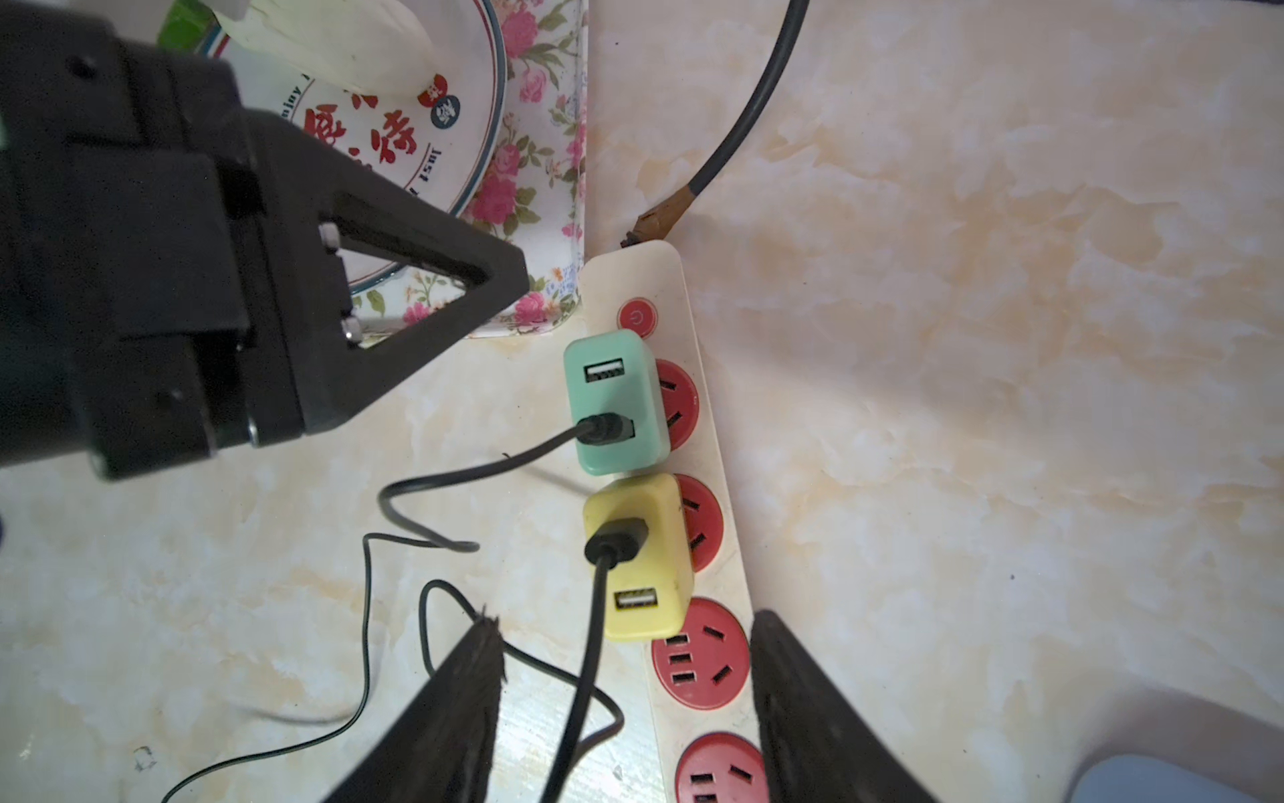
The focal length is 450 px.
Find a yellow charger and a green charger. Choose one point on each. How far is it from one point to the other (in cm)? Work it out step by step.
Yellow charger: at (644, 556), depth ≈ 13.3 cm
Green charger: at (615, 404), depth ≈ 14.0 cm
Difference in the image plane ≈ 4.2 cm
Depth difference = 14.0 − 13.3 = 0.7 cm
Straight-line distance = √(difference in the image plane² + depth difference²) = √(4.2² + 0.7²) = 4.3 cm
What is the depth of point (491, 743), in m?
0.088
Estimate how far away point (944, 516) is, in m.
0.192
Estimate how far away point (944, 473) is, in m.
0.194
